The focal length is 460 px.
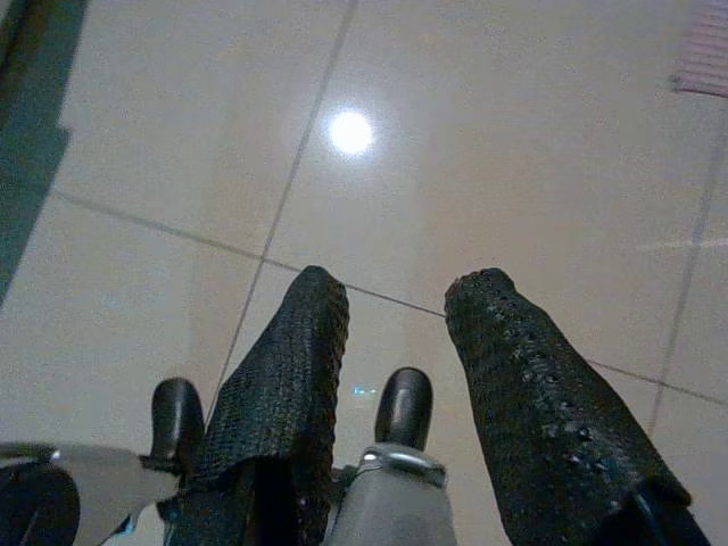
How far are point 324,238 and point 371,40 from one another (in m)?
0.32

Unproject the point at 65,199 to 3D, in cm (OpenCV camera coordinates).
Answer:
(-46.6, -11.4, 71.8)

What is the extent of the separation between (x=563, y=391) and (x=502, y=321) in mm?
16

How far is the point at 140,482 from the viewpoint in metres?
0.44

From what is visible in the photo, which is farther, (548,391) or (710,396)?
(710,396)

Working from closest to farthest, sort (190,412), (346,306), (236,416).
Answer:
(236,416) < (346,306) < (190,412)

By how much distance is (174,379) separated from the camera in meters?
0.61

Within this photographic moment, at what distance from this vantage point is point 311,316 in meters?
0.08

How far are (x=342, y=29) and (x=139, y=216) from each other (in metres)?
0.43

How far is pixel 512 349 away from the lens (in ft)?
0.23

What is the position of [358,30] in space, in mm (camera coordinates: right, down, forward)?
(-5, -382, 719)

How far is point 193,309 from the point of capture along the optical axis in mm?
670

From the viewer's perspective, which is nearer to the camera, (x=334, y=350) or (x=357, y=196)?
(x=334, y=350)

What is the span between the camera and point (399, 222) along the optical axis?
2.230ft

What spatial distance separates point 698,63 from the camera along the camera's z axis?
689 millimetres

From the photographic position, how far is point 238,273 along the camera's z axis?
684 mm

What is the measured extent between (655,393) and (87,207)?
0.89m

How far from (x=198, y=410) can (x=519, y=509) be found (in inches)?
23.06

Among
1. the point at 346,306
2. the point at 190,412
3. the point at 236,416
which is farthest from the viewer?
the point at 190,412

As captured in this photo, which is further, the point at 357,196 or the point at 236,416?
the point at 357,196

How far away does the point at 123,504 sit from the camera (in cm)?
41.7

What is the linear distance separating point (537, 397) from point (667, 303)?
725 millimetres

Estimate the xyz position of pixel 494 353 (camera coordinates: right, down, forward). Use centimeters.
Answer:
(2.2, 1.4, 7.7)
